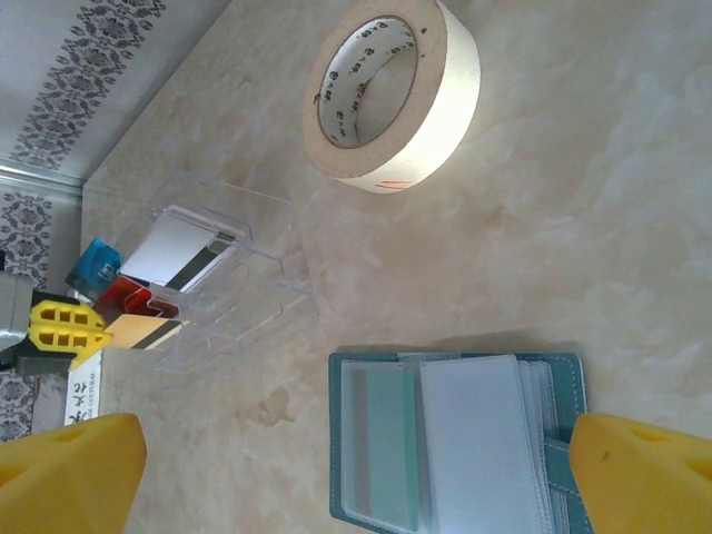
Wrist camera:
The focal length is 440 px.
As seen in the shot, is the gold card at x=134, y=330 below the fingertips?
No.
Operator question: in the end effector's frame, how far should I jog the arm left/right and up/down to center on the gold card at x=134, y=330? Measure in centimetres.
Left 18.6 centimetres, down 13.1 centimetres.
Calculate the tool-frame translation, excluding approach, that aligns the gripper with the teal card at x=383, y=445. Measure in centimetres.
Right 1.5 centimetres, down 12.8 centimetres.
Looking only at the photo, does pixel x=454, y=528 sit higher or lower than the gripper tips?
Lower.
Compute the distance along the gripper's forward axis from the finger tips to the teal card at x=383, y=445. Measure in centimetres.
11.5 centimetres.
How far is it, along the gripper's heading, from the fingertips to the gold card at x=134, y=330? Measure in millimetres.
239 millimetres.
